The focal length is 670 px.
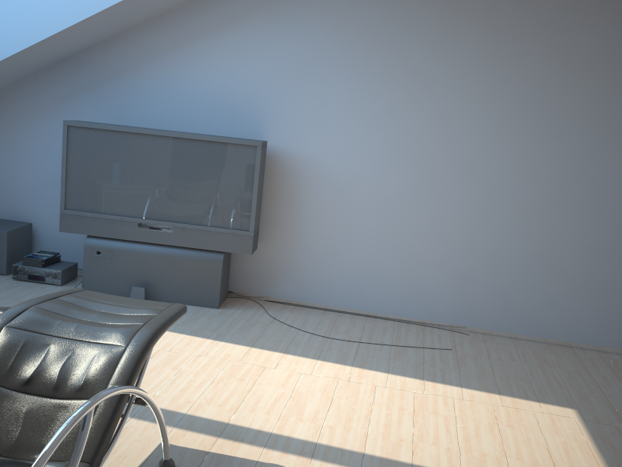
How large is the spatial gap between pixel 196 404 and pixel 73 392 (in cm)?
130

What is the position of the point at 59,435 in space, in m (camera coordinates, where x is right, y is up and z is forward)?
(-0.77, -0.61, 2.01)

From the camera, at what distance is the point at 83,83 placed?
6.07 meters

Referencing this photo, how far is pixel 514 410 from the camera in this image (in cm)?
421

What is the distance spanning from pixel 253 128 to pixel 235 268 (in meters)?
1.28

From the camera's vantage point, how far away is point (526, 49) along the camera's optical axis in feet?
17.8

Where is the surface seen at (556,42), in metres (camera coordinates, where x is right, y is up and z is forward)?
(1.96, 1.52, 5.37)

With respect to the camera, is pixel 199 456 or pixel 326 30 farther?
pixel 326 30

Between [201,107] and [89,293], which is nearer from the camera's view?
[89,293]

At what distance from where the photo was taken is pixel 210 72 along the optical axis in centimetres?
586

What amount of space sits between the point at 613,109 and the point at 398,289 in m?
2.26

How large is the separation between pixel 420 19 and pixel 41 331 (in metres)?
4.02

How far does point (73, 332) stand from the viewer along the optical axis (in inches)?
112

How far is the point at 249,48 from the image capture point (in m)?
5.78

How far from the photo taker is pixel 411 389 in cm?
436

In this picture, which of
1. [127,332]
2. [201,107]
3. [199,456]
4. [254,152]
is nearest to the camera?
[127,332]

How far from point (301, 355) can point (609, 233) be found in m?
2.77

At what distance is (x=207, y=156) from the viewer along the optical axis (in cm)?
553

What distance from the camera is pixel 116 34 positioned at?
19.5 feet

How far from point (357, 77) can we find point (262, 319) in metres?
2.18

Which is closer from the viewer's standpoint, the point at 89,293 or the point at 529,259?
the point at 89,293

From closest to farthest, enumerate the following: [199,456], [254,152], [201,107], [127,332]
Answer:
[127,332] < [199,456] < [254,152] < [201,107]

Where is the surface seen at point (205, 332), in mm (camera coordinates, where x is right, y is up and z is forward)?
(-802, -751, 5054)
